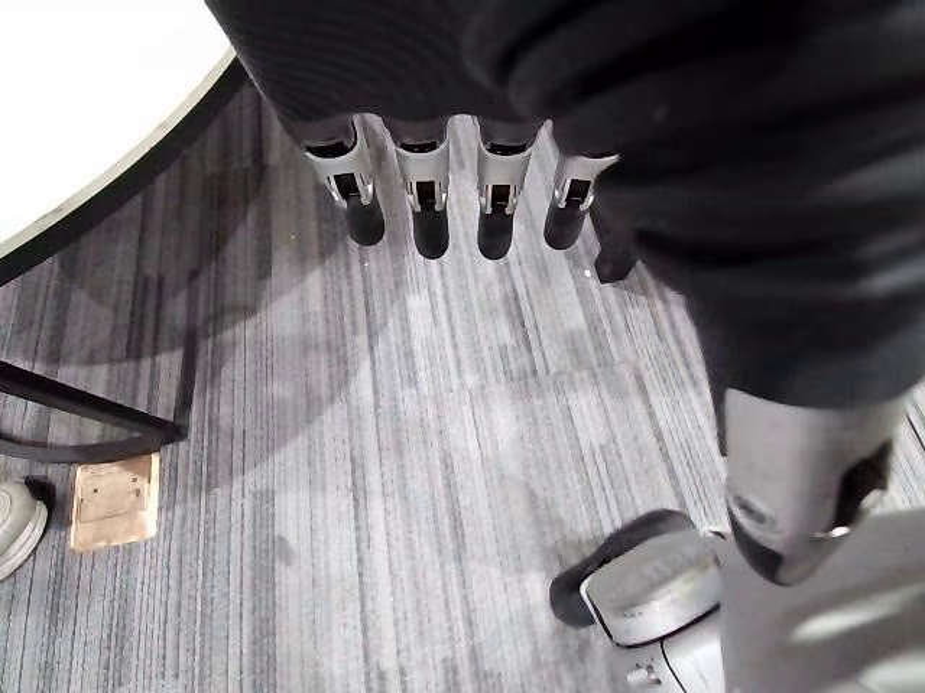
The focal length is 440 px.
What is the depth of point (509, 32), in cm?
5.6
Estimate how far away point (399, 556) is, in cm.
52.1
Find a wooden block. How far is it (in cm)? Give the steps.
Pixel: (113, 503)
Endpoints: (72, 501), (158, 501)
Apparent size = 158 - 72 = 86 px
Actual size ≈ 10.9 cm
Depth = focal length · actual size / apparent size = 440 · 10.9 / 86 = 55.8 cm
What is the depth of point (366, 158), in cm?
13.5
